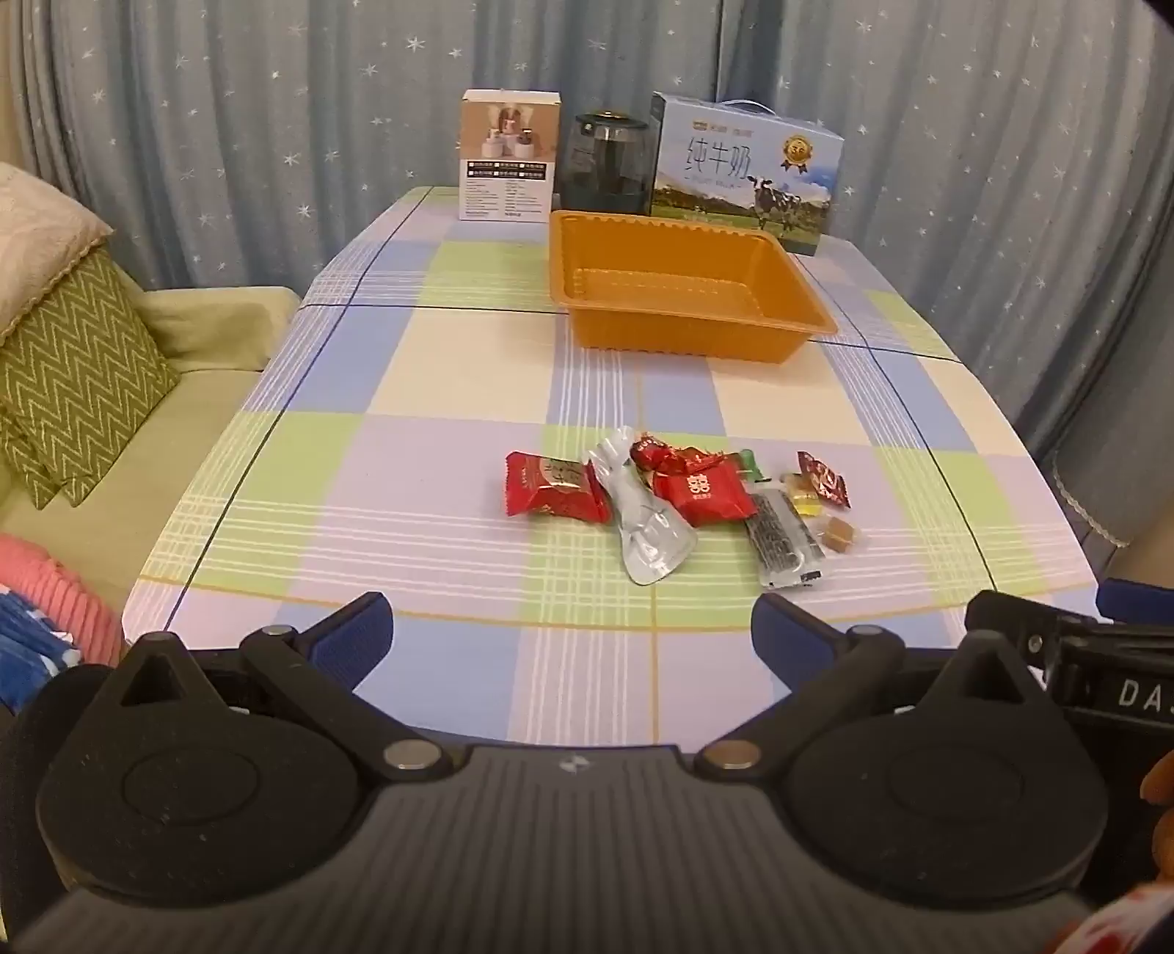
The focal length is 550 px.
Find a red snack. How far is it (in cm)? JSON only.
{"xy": [544, 485], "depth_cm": 33.9}
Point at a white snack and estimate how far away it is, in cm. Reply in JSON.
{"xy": [658, 538], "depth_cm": 33.3}
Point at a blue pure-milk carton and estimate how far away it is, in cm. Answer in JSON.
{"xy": [731, 164], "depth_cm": 66.9}
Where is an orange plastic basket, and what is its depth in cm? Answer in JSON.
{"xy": [637, 282], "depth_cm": 60.6}
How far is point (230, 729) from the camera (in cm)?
5.6
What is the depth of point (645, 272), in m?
0.615
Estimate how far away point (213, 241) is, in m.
0.939
